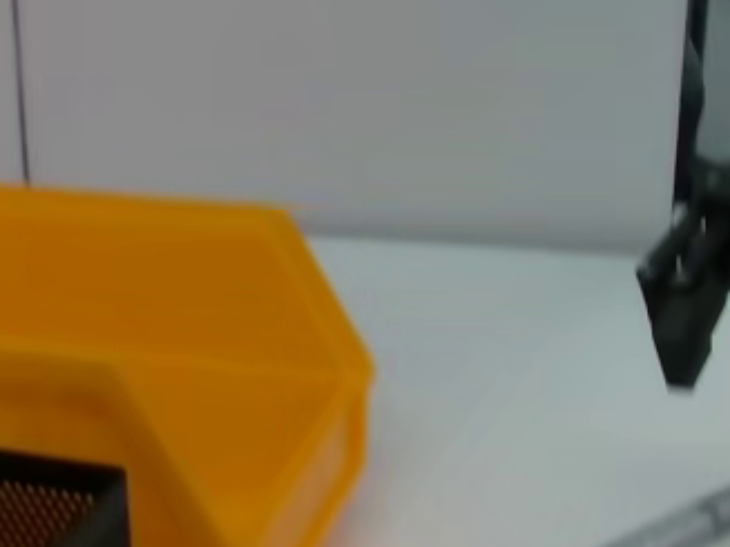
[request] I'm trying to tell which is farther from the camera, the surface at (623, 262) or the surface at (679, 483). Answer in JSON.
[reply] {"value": "surface at (623, 262)"}
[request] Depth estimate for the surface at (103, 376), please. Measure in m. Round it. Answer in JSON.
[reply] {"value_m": 0.37}
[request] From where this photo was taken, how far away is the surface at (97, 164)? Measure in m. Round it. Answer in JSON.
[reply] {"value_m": 0.85}
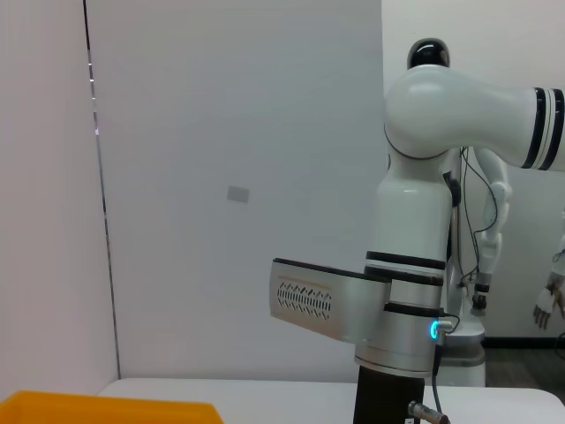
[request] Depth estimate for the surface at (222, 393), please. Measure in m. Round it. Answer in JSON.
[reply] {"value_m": 0.73}
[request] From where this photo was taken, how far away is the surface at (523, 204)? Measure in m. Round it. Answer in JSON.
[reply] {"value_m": 2.56}
